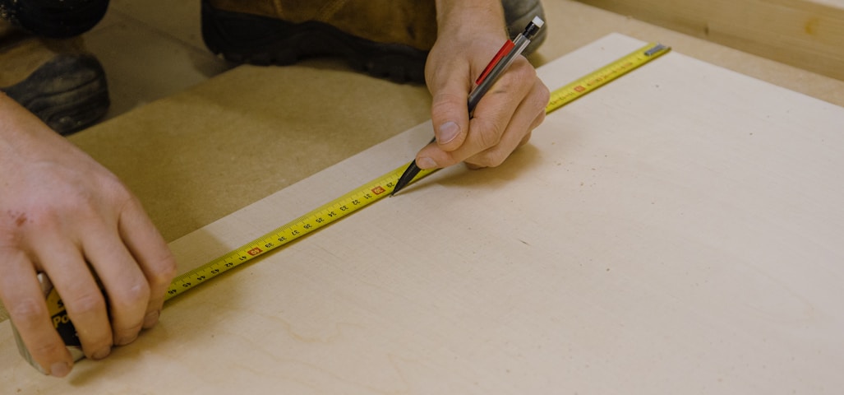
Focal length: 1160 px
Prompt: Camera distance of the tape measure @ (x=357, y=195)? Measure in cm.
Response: 88.4

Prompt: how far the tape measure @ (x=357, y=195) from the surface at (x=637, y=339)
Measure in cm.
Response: 25.1

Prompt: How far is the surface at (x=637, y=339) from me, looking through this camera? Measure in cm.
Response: 74.4

